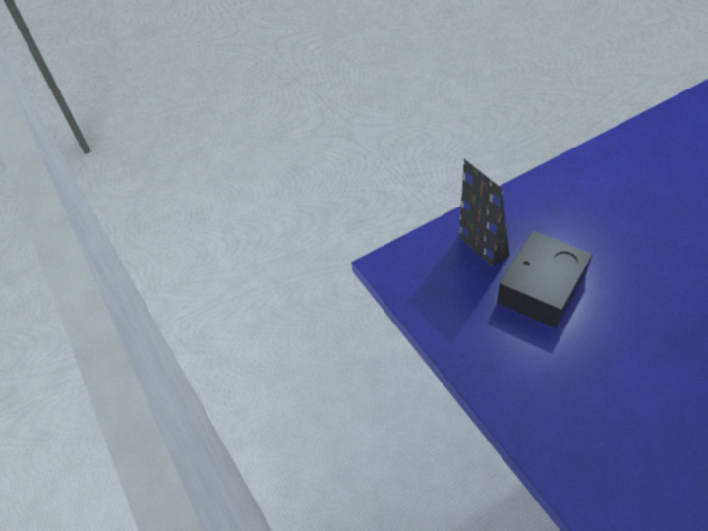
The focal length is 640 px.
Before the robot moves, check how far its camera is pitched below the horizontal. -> 50 degrees
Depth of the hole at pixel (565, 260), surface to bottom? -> 0.003m
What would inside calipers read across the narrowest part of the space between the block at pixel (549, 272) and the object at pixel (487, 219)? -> 0.021m
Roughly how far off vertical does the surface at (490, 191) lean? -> 0 degrees
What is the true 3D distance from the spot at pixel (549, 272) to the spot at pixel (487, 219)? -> 0.115m
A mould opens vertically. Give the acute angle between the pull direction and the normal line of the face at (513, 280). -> 0 degrees
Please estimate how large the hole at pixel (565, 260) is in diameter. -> 0.035m
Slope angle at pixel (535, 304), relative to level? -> 89 degrees
